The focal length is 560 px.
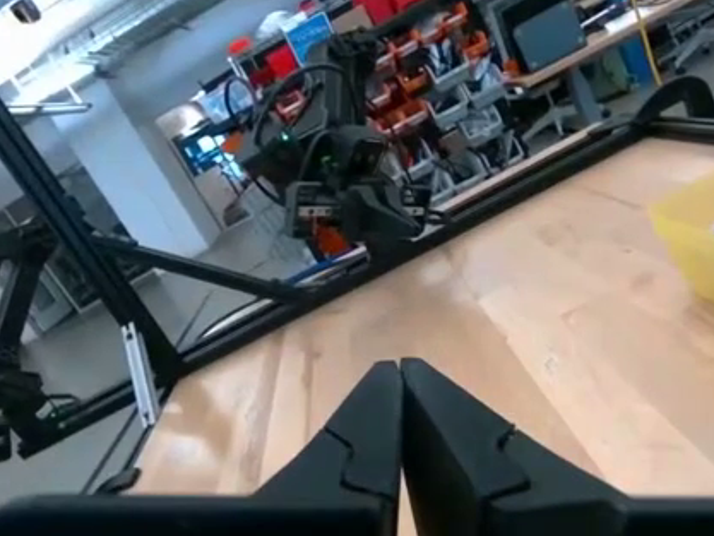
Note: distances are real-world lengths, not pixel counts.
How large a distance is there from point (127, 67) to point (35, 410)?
471.6 cm

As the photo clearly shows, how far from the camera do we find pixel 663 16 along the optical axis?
2230mm

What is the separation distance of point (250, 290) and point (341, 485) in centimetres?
74.4

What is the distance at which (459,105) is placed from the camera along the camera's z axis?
236.4cm

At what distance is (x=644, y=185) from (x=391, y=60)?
1.95 m

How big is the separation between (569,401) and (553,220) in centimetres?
33.3

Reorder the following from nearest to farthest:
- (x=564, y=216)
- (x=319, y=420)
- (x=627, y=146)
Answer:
(x=319, y=420), (x=564, y=216), (x=627, y=146)

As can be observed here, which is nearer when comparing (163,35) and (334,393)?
(334,393)

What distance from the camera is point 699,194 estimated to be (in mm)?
399

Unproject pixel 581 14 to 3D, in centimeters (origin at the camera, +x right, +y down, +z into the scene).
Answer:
(91.4, -103.4, 231.6)

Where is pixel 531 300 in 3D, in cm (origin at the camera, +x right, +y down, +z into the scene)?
(15.9, 3.0, 51.1)

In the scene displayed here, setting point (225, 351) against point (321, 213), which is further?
point (225, 351)

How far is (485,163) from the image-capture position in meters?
2.46

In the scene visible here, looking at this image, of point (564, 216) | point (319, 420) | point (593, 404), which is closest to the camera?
point (593, 404)

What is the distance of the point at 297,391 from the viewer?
1.920 feet

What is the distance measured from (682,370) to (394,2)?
2281 mm

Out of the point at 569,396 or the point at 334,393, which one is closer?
the point at 569,396

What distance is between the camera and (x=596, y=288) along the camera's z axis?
47.3 cm

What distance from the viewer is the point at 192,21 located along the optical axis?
4779 millimetres

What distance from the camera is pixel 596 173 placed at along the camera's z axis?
71.7 centimetres

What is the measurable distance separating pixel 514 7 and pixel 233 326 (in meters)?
2.02

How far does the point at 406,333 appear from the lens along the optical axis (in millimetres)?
576

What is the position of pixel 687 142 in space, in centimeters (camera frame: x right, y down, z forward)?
(38.5, -14.5, 65.9)
